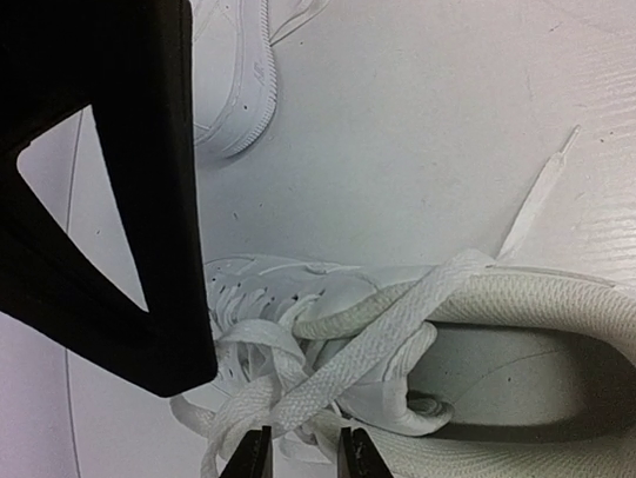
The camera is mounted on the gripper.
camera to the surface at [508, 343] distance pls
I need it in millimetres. Approx. 153 millimetres
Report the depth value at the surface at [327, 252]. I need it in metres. Approx. 0.235 metres
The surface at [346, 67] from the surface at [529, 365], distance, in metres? Approx. 0.202 metres
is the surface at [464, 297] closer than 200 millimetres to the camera Yes
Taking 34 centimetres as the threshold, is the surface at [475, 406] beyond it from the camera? No
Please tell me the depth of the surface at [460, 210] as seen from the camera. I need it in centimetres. Approx. 19.4 centimetres
